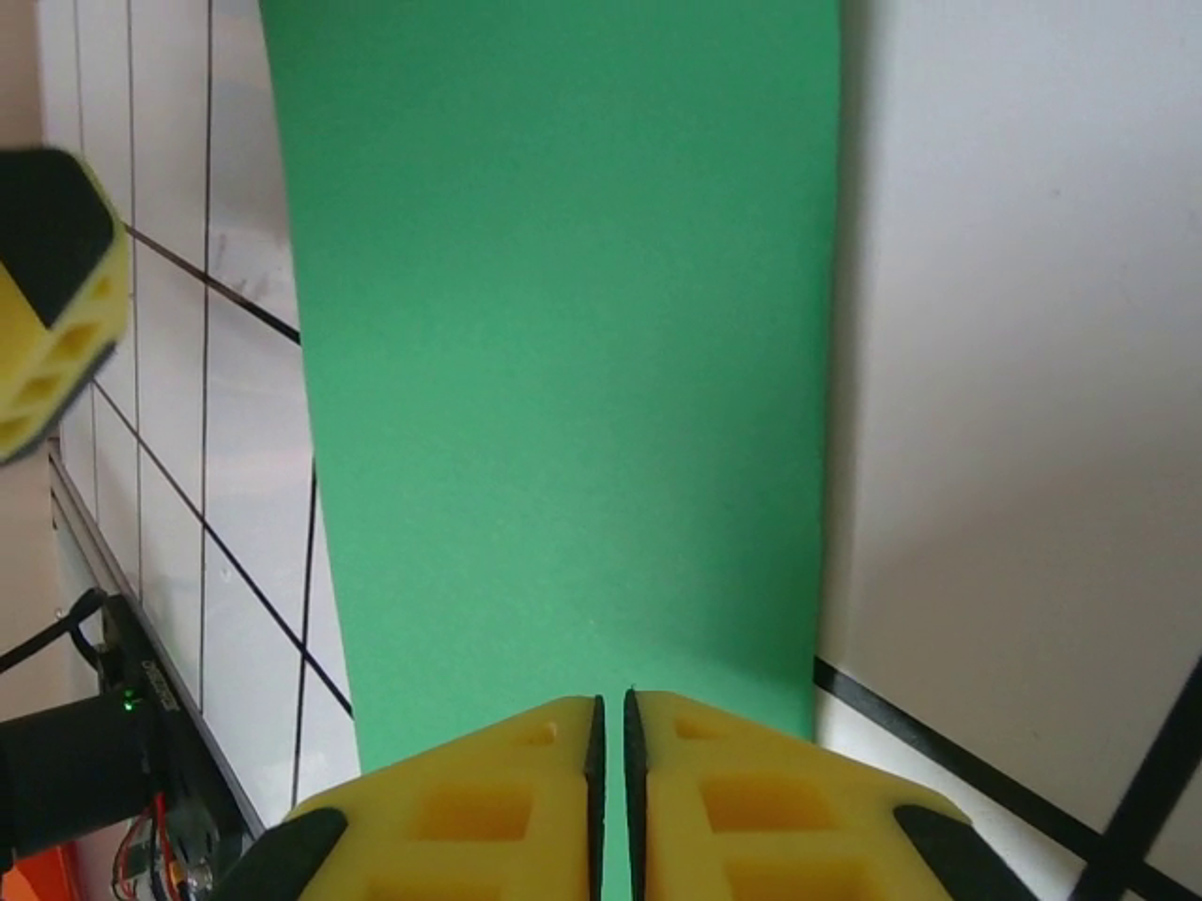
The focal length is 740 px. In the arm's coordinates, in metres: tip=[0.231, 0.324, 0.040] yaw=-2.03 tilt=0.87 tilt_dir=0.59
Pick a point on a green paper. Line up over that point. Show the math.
Green paper: pixel (564, 357)
Going straight down, the gripper lands at: (729, 682)
Gap right in the picture ≈ -0.024 m
Gap up in the picture ≈ 0.048 m
Picture right, in the arm's axes = (cos(yaw), sin(yaw)) = (cos(-2.03), sin(-2.03)) = (-0.443, -0.896)
Picture up, in the arm's axes = (-sin(yaw), cos(yaw)) = (0.896, -0.443)
Move = gap right · picture right + gap up · picture up = -0.024 · (-0.443, -0.896) + 0.048 · (0.896, -0.443) = (0.054, 0.000) m
New position = tip + move = (0.231, 0.324) + (0.054, 0.000) = (0.285, 0.324) m
Distance to move = √(0.054² + 0.000²) = 0.054 m
Lined up to begin with (within 0.02 m)? 0.054 ≥ 0.02, so no
